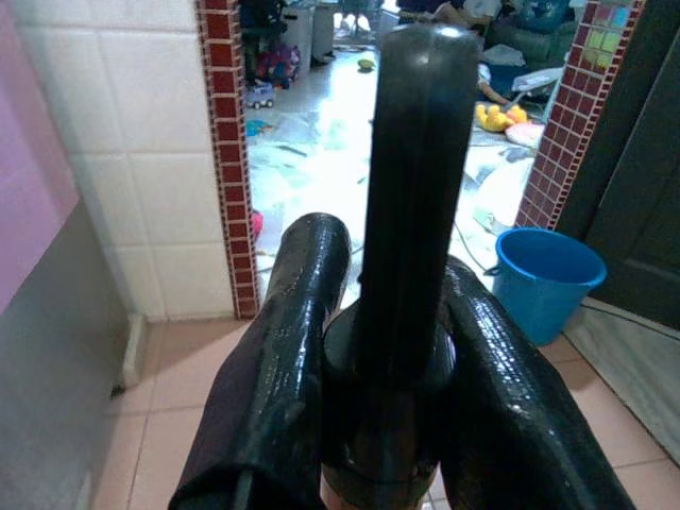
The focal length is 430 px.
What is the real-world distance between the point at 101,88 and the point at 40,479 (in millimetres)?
687

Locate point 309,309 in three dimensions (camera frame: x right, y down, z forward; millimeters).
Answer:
(-5, 9, 68)

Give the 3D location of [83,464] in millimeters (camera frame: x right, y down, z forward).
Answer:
(-478, 393, 798)

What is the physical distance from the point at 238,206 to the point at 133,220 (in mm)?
244

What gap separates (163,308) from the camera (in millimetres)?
1168

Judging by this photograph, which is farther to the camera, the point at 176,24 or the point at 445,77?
the point at 176,24

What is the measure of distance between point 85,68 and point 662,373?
1.502m

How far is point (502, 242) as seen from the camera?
1172 mm

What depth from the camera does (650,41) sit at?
97.3cm

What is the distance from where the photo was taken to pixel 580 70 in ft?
3.667

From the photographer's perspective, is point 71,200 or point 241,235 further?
point 241,235

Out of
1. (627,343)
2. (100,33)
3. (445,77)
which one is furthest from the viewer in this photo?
(627,343)

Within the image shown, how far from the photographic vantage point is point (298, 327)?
6.4 cm

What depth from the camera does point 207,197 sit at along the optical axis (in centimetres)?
99.6

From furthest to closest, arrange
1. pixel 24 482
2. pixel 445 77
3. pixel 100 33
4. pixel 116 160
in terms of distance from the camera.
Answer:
pixel 116 160, pixel 100 33, pixel 24 482, pixel 445 77

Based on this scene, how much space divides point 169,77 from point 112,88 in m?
0.113

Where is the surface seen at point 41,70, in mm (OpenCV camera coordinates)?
(-559, -337, 808)

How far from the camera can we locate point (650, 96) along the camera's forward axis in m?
1.034

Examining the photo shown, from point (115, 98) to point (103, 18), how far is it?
139 mm

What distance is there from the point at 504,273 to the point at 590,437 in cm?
113.0

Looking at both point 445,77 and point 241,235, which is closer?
point 445,77

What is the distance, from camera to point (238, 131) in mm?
917

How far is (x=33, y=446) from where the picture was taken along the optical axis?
2.119 feet
